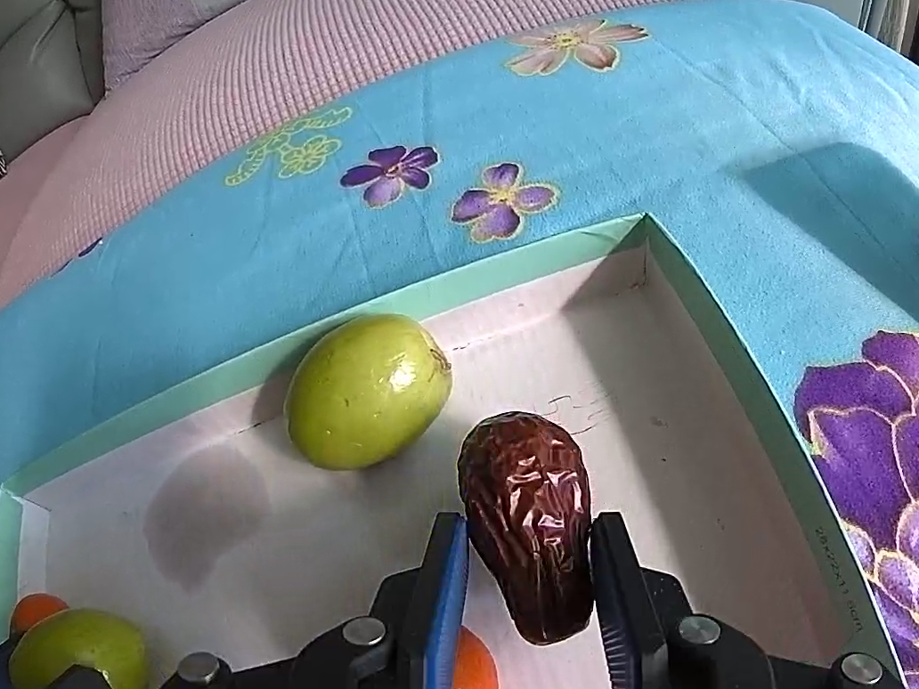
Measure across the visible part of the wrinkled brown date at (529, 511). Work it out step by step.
Physical size ≈ 5.4 cm
Opposite edges: (507, 413), (560, 642)
Size in pixels = sqrt((560 - 507)^2 + (642 - 413)^2) = 235 px
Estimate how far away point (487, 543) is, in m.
0.115
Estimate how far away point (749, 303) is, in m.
0.164
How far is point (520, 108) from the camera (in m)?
0.241
